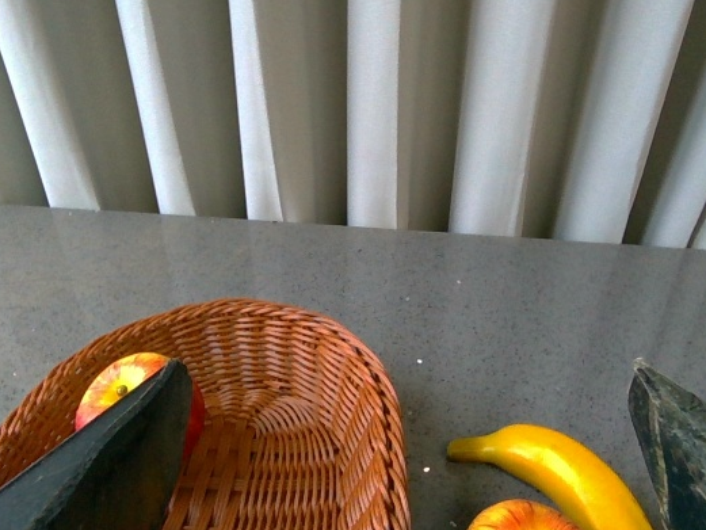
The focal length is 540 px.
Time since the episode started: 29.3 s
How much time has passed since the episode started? 29.3 seconds have passed since the episode started.
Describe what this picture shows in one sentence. A gripper's dark fingers reach over a grey speckled surface holding a woven brown basket with a red and yellow apple in it, with a yellow banana and another apple beside it and a pale curtain behind.
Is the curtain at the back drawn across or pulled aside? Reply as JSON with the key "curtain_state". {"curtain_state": "drawn across"}
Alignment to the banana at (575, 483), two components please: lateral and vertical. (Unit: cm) right by 12.4 centimetres, then down by 20.7 centimetres
